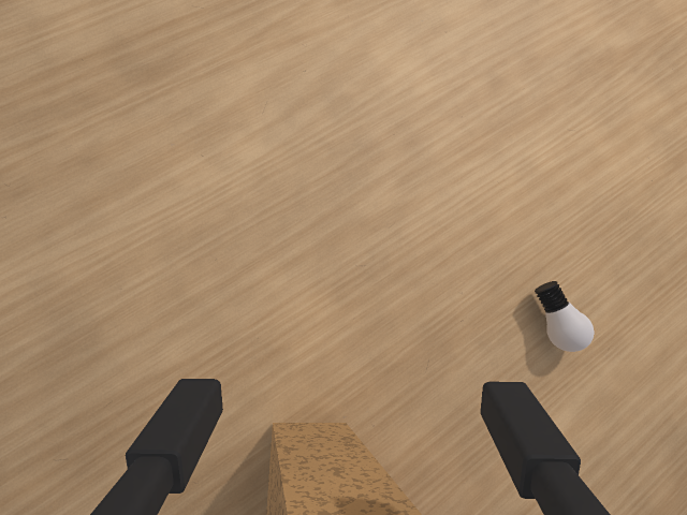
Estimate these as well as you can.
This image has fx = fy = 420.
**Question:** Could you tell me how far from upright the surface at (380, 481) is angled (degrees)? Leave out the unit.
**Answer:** 0

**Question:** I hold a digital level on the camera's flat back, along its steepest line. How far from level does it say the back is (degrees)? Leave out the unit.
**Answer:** 14

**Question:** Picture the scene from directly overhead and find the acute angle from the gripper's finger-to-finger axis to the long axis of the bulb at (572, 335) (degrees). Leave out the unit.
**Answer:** 61

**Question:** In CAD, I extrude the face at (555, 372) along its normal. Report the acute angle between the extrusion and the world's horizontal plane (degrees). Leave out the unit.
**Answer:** 90

